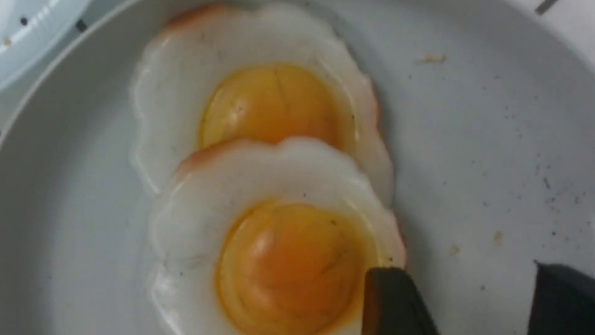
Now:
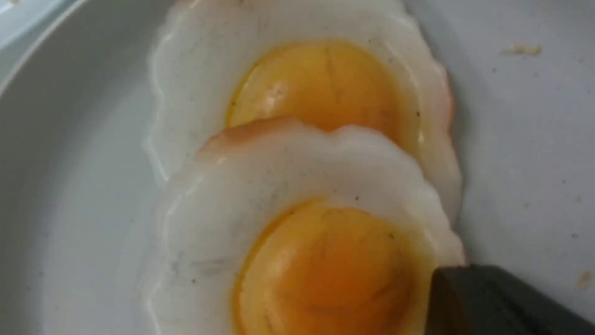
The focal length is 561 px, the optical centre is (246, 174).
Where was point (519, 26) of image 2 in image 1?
[427, 41]
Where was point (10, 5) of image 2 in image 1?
[3, 48]
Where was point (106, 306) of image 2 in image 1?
[108, 297]
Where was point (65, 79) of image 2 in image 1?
[60, 110]
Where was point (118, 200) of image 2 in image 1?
[112, 207]
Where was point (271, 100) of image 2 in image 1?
[235, 115]
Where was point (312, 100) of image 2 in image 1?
[267, 113]
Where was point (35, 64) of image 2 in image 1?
[35, 100]
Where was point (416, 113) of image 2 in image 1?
[351, 117]
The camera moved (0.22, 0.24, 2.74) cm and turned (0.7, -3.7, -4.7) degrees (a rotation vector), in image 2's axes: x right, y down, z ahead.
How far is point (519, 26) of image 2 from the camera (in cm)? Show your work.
In image 1: (427, 41)
Lens distortion: small
Corrected for the turn = (427, 41) rotated by (-0.7, 3.7, 4.7) degrees = (478, 62)
Shift in x = 478 - 519 = -41 px
Pixels from centre = 478 - 246 = 232 px
Depth = (focal length * move right - pixels from centre * move ahead) / shift = (561 * 0.22 - 232 * 2.74) / (-41) = (123.42 - 635.68) / (-41) = -512.26 / (-41) = 12.5 cm
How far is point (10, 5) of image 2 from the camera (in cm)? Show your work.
In image 1: (3, 48)
Lens distortion: small
Corrected for the turn = (3, 48) rotated by (-0.7, 3.7, 4.7) degrees = (56, 41)
Shift in x = 56 - 10 = 46 px
Pixels from centre = 56 - 246 = -190 px
Depth = (focal length * move right - pixels from centre * move ahead) / shift = (561 * 0.22 - (-190) * 2.74) / 46 = (123.42 - (-520.6)) / 46 = 644.02 / 46 = 14.0 cm
